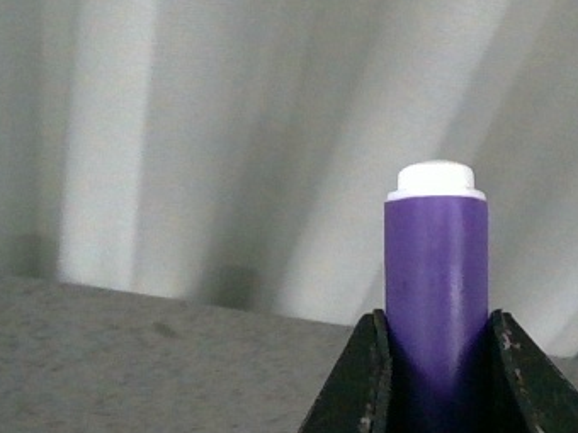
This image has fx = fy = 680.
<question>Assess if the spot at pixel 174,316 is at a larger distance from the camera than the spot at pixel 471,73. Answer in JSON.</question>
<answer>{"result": true}</answer>
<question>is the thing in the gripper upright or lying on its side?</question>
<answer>it's upright, with its white end pointing up.</answer>
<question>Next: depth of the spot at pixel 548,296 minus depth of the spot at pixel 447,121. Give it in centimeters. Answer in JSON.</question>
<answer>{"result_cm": 10.9}</answer>
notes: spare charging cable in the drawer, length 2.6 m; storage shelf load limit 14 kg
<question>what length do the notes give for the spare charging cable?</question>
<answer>the notes say the spare charging cable is 2.6 m long.</answer>
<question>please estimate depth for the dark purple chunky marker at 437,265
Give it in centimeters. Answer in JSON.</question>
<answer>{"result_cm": 8.9}</answer>
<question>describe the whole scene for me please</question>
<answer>a dark gripper at the bottom right is holding a purple cylindrical object with a white end, which looks like a chunky marker. behind it there's a speckled grey surface, and beyond that a pale backdrop with soft vertical folds and shadows, maybe a curtain.</answer>
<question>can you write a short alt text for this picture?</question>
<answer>a purple cylinder with a white top held between two dark gripper fingers, with a grey surface and pale folds behind it.</answer>
